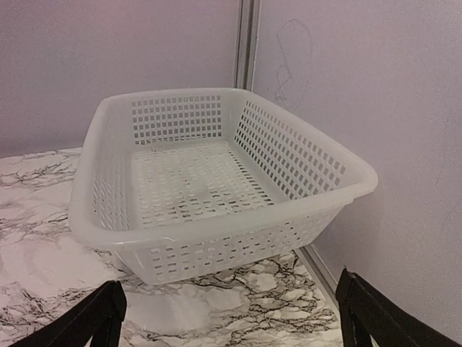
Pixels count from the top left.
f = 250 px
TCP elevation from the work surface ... 11 cm
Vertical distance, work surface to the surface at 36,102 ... 10 cm
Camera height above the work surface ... 21 cm
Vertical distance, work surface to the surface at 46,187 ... 0 cm
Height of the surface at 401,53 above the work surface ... 22 cm
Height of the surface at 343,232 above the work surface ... 2 cm
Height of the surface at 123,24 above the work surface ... 23 cm
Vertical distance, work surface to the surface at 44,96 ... 11 cm
